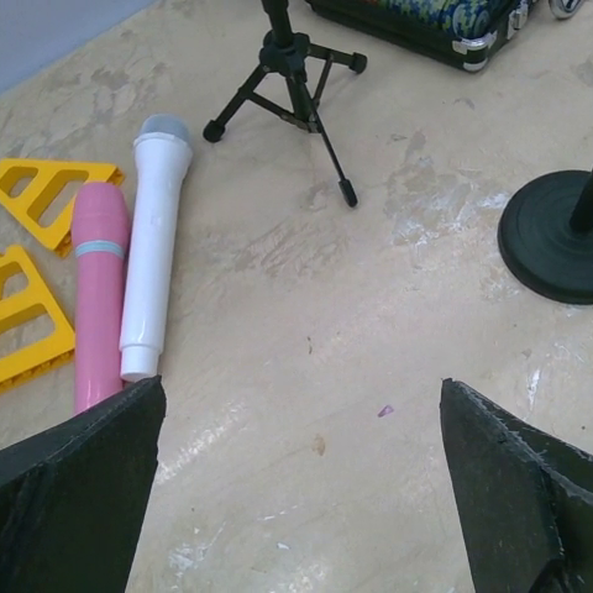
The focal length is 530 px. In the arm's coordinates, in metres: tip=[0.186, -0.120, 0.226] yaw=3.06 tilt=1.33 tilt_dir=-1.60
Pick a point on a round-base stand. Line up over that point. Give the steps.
Round-base stand: pixel (582, 268)
Going straight down, the gripper lands at: (373, 494)
Error right in the image ≈ 0.152 m
Error up in the image ≈ 0.144 m
Image right, in the arm's axes = (cos(yaw), sin(yaw)) = (cos(3.06), sin(3.06)) = (-0.997, 0.082)
Image up, in the arm's axes = (-sin(yaw), cos(yaw)) = (-0.082, -0.997)
Move = error right × image right + error up × image up = 0.152 × (-0.997, 0.082) + 0.144 × (-0.082, -0.997) = (-0.163, -0.131) m
Goal = tip + move = (0.186, -0.120) + (-0.163, -0.131) = (0.023, -0.251) m
Length of the move = √((-0.163)² + (-0.131)²) = 0.209 m
Already lined up (within 0.02 m)? 0.209 ≥ 0.02, so no
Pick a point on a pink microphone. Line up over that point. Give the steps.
Pink microphone: pixel (98, 215)
Going straight down, the gripper lands at: (373, 494)
Error right in the image ≈ -0.210 m
Error up in the image ≈ 0.208 m
Image right, in the arm's axes = (cos(yaw), sin(yaw)) = (cos(3.06), sin(3.06)) = (-0.997, 0.082)
Image up, in the arm's axes = (-sin(yaw), cos(yaw)) = (-0.082, -0.997)
Move = error right × image right + error up × image up = -0.210 × (-0.997, 0.082) + 0.208 × (-0.082, -0.997) = (0.192, -0.225) m
Goal = tip + move = (0.186, -0.120) + (0.192, -0.225) = (0.378, -0.345) m
Length of the move = √(0.192² + (-0.225)²) = 0.296 m
Already lined up (within 0.02 m)? 0.296 ≥ 0.02, so no
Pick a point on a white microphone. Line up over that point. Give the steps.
White microphone: pixel (159, 145)
Going straight down, the gripper lands at: (373, 494)
Error right in the image ≈ -0.165 m
Error up in the image ≈ 0.272 m
Image right, in the arm's axes = (cos(yaw), sin(yaw)) = (cos(3.06), sin(3.06)) = (-0.997, 0.082)
Image up, in the arm's axes = (-sin(yaw), cos(yaw)) = (-0.082, -0.997)
Move = error right × image right + error up × image up = -0.165 × (-0.997, 0.082) + 0.272 × (-0.082, -0.997) = (0.142, -0.285) m
Goal = tip + move = (0.186, -0.120) + (0.142, -0.285) = (0.328, -0.405) m
Length of the move = √(0.142² + (-0.285)²) = 0.318 m
Already lined up (within 0.02 m)? 0.318 ≥ 0.02, so no
